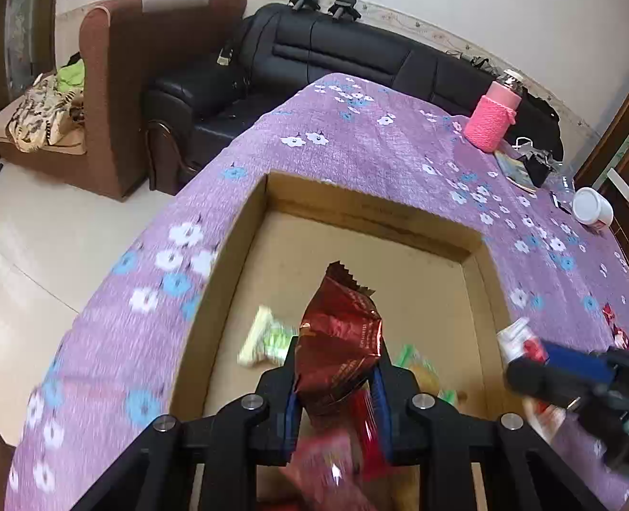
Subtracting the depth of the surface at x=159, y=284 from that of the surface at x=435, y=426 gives -11.3 cm.
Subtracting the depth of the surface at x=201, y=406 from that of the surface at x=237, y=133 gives 88.3 cm.
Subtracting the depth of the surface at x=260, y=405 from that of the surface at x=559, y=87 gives 100.2 cm.
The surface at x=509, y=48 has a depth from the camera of 106.5 cm.
